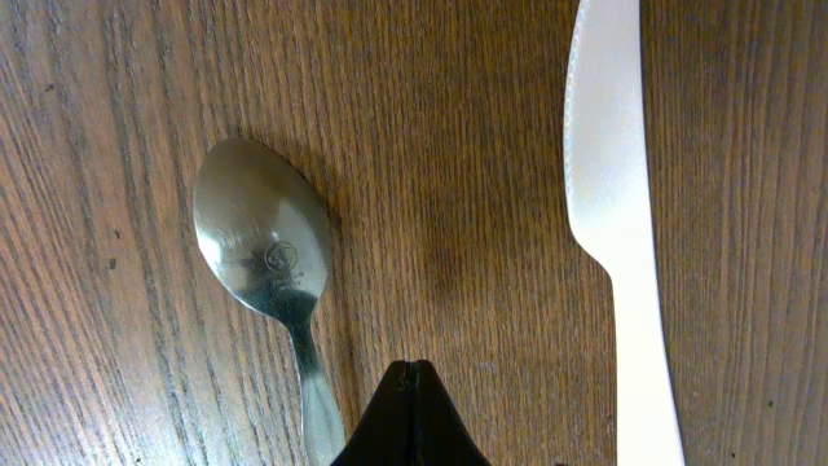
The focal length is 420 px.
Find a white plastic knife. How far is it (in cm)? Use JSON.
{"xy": [604, 150], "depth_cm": 11.0}
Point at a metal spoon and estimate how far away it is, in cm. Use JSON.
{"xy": [263, 233], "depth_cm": 9.6}
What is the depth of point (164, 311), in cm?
10.4
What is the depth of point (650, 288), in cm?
11.7
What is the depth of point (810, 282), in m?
0.132
